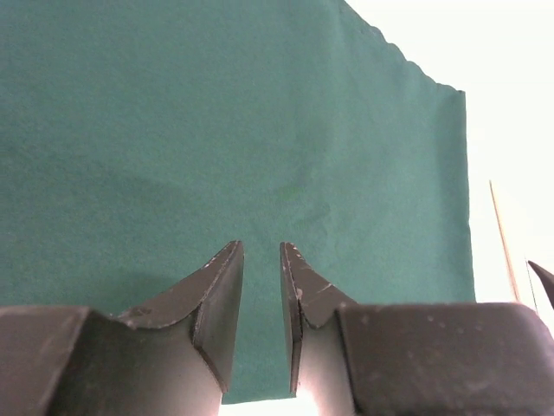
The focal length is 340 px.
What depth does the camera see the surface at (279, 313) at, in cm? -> About 23.0 centimetres from the camera.
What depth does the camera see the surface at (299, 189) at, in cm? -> About 26.0 centimetres from the camera.
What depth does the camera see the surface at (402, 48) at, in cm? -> About 40.0 centimetres from the camera.
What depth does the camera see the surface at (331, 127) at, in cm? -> About 29.6 centimetres from the camera.
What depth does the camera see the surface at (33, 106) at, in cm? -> About 16.3 centimetres from the camera.
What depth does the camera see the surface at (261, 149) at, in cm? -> About 24.5 centimetres from the camera.
